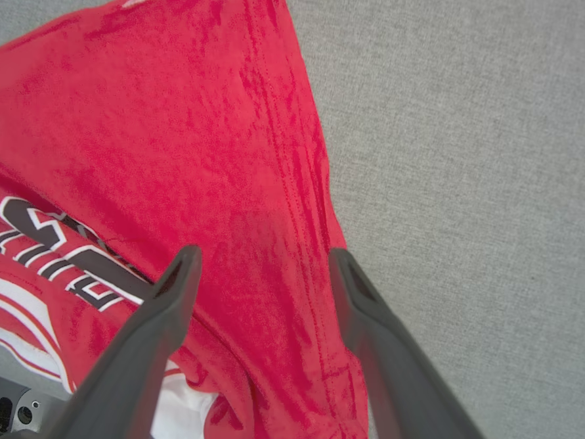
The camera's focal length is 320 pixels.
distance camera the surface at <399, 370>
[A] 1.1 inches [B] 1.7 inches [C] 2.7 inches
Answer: C
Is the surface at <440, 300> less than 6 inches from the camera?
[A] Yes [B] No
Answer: B
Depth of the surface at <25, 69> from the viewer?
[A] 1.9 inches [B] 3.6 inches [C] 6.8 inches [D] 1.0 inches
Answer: C
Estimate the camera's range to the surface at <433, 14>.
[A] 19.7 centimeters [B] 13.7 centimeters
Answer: A
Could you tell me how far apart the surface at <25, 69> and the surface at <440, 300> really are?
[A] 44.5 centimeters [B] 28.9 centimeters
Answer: B
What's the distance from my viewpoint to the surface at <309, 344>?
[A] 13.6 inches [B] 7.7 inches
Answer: B
